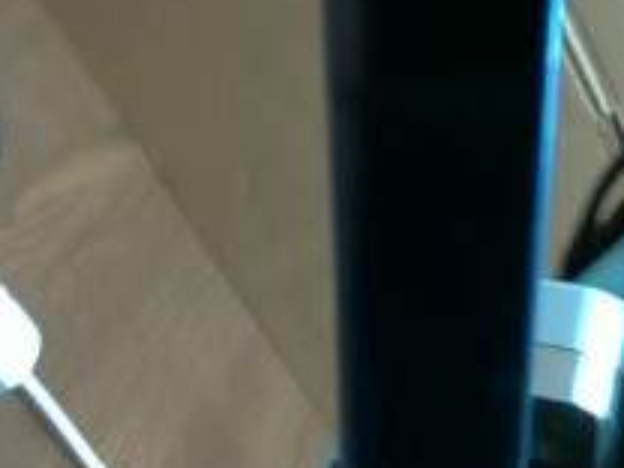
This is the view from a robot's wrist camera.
<question>how far away is the spot at pixel column 160, row 160 from the camera in this shot</question>
<answer>1.02 meters</answer>
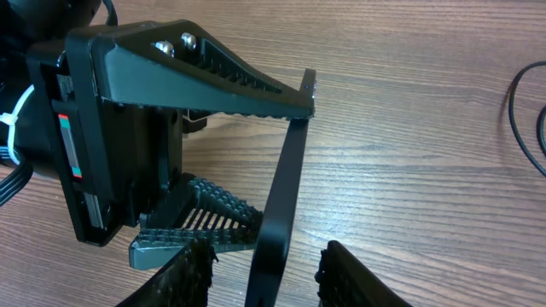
<question>how far away is the spot at pixel column 193, row 33 from the camera in this shot</question>
<answer>0.12 meters</answer>
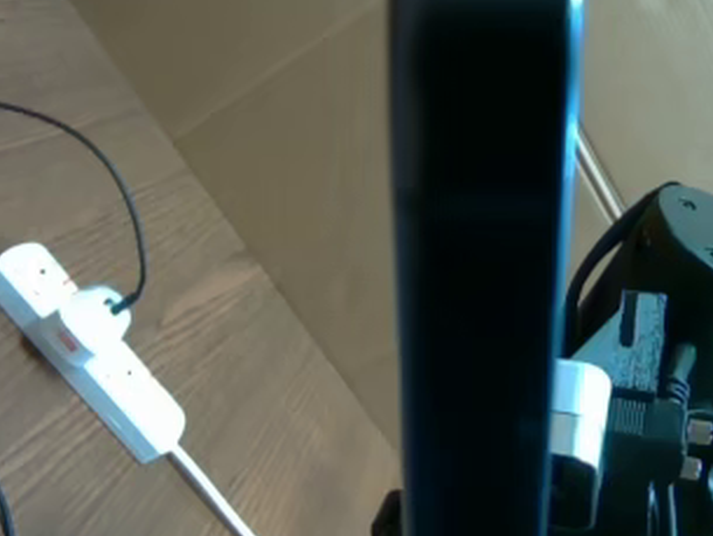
<question>how far away is the spot at pixel column 587, row 113 from the camera in this shot</question>
<answer>0.89 meters</answer>
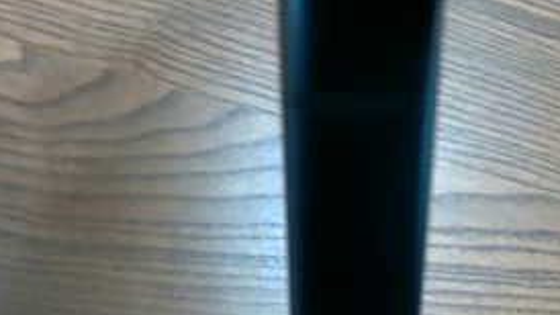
<question>how far away is the spot at pixel column 187, row 209 from the camera in this shot</question>
<answer>0.31 meters</answer>
